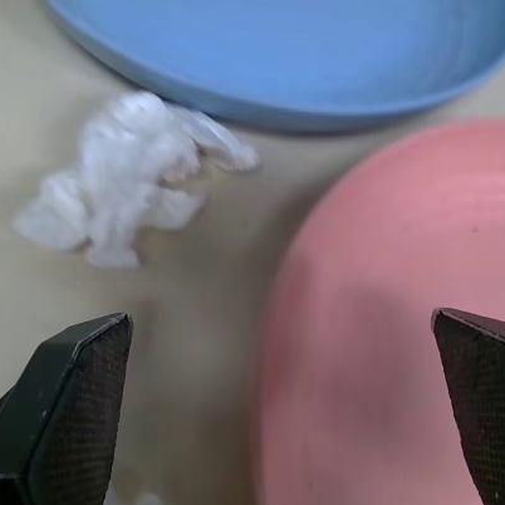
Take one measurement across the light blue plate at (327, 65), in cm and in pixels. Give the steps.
Actual size: about 13.4 cm
Edge pixels: (109, 65), (503, 65)
Size in the image = 503 - 109 = 394 px
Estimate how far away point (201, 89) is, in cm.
14.3
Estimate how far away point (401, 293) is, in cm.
14.3
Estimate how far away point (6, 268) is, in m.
0.132
